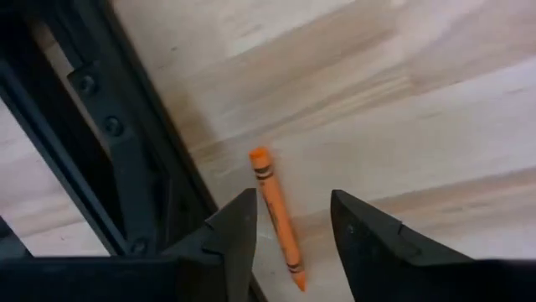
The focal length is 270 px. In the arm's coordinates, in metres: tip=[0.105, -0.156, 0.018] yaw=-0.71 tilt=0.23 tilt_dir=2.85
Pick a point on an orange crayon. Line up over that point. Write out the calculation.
Orange crayon: at (276, 215)
Going straight down, the gripper lands at: (303, 167)
Offset right in the picture ≈ -0.012 m
Offset up in the picture ≈ -0.026 m
Picture right, in the arm's axes = (cos(yaw), sin(yaw)) = (cos(-0.71), sin(-0.71)) = (0.758, -0.652)
Picture up, in the arm's axes = (-sin(yaw), cos(yaw)) = (0.652, 0.758)
Move = offset right × picture right + offset up × picture up = -0.012 × (0.758, -0.652) + (-0.026) × (0.652, 0.758) = (-0.026, -0.012) m
Target = tip + move = (0.105, -0.156) + (-0.026, -0.012) = (0.079, -0.168) m
Distance to move = √((-0.026)² + (-0.012)²) = 0.029 m
Lined up before moving (within 0.02 m)? 0.029 ≥ 0.02, so no
